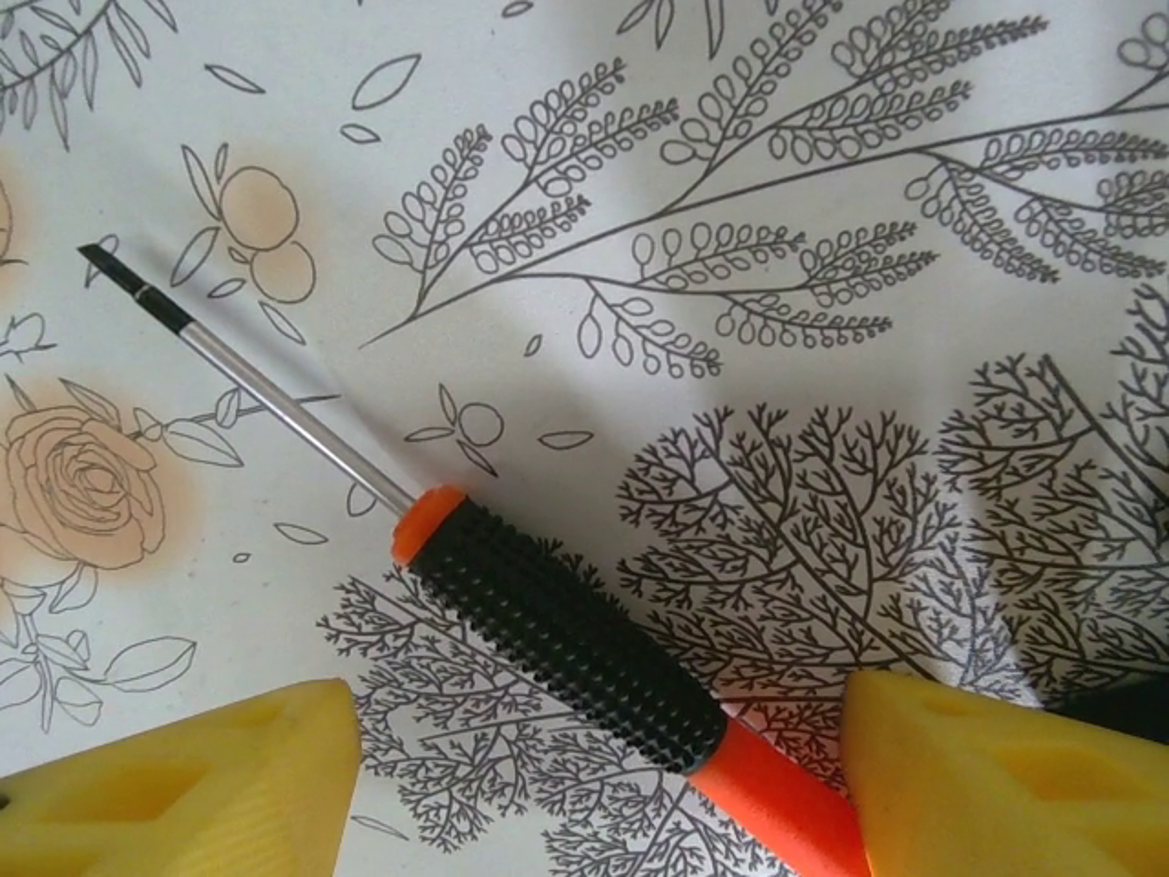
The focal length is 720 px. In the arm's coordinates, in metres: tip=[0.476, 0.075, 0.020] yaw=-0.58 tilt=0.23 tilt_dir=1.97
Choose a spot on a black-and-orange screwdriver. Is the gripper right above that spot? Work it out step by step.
Black-and-orange screwdriver: at (558, 631)
Where the gripper would land: (598, 709)
Gap right in the picture ≈ -0.003 m
Gap up in the picture ≈ 0.016 m
Picture right, in the arm's axes = (cos(yaw), sin(yaw)) = (cos(-0.58), sin(-0.58)) = (0.836, -0.548)
Picture up, in the arm's axes = (-sin(yaw), cos(yaw)) = (0.548, 0.836)
Move = gap right · picture right + gap up · picture up = -0.003 · (0.836, -0.548) + 0.016 · (0.548, 0.836) = (0.006, 0.015) m
Goal = tip + move = (0.476, 0.075) + (0.006, 0.015) = (0.482, 0.090) m
Distance to move = √(0.006² + 0.015²) = 0.016 m
Lined up (within 0.02 m)? 0.016 < 0.02, so yes
